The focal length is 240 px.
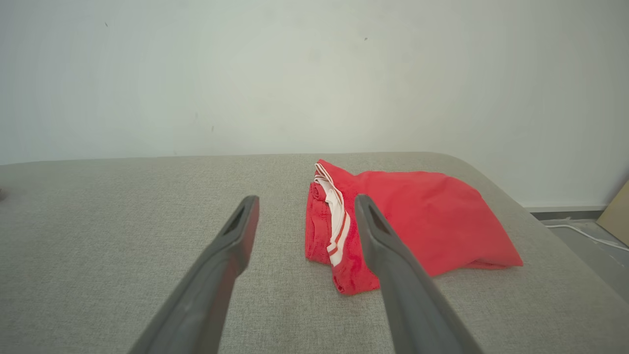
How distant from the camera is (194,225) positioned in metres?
0.28

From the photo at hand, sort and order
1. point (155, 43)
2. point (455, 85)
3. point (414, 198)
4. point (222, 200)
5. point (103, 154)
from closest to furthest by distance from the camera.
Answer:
point (414, 198)
point (222, 200)
point (155, 43)
point (455, 85)
point (103, 154)

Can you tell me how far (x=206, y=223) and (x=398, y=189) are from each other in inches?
9.02

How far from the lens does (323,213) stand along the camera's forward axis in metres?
0.28

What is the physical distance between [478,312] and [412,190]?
135 millimetres

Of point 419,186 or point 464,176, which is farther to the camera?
point 464,176

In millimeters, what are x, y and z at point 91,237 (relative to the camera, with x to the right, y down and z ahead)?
(-246, 69, 259)

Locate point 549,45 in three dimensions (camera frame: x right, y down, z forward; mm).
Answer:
(542, -296, 523)

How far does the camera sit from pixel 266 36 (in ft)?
1.67

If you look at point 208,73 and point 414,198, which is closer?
point 414,198

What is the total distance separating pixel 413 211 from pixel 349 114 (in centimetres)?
38.4

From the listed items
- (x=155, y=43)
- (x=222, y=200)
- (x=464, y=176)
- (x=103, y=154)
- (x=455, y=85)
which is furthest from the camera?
(x=103, y=154)

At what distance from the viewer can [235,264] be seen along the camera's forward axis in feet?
0.26

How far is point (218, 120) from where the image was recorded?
596mm

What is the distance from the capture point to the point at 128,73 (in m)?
0.54

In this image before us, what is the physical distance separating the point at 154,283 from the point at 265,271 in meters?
0.10

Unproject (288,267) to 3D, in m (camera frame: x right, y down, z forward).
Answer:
(-0.024, 0.089, 0.233)

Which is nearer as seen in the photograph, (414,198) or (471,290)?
(471,290)

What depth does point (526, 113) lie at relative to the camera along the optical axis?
0.60 m

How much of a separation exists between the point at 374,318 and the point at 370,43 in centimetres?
52.0

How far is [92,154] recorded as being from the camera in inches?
24.92

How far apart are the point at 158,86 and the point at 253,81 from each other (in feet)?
0.73

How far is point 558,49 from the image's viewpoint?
52.6cm
